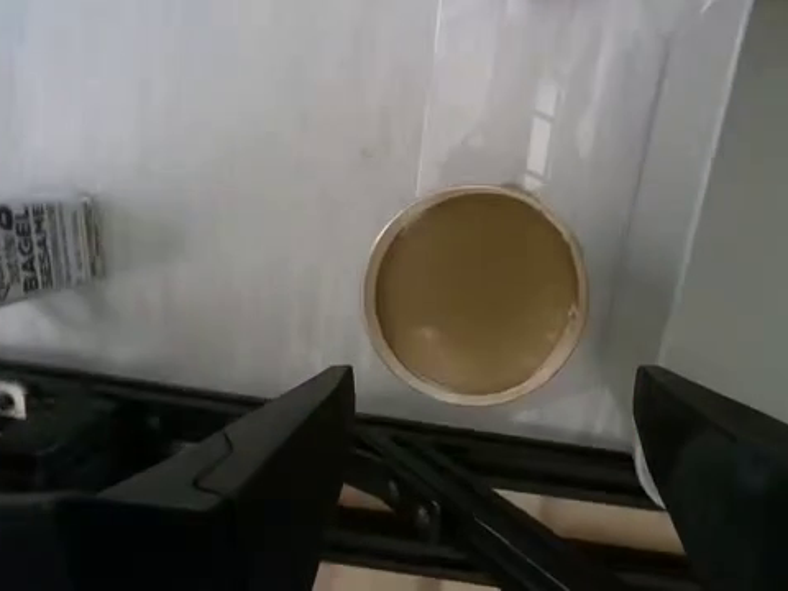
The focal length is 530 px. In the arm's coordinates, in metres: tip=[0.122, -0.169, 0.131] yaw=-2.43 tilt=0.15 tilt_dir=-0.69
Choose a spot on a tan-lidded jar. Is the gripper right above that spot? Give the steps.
Tan-lidded jar: at (475, 278)
Spot straight below the gripper: (492, 341)
Error right in the picture: about -0.005 m
Error up in the picture: about 0.017 m
Picture right, in the arm's axes = (cos(yaw), sin(yaw)) = (cos(-2.43), sin(-2.43)) = (-0.757, -0.653)
Picture up, in the arm's axes = (-sin(yaw), cos(yaw)) = (0.653, -0.757)
Move = error right * picture right + error up * picture up = -0.005 * (-0.757, -0.653) + 0.017 * (0.653, -0.757) = (0.015, -0.010) m
Target = tip + move = (0.122, -0.169) + (0.015, -0.010) = (0.137, -0.179) m
Length of the move = sqrt(0.015^2 + (-0.010)^2) = 0.018 m
Lined up (within 0.02 m)? 0.018 < 0.02, so yes
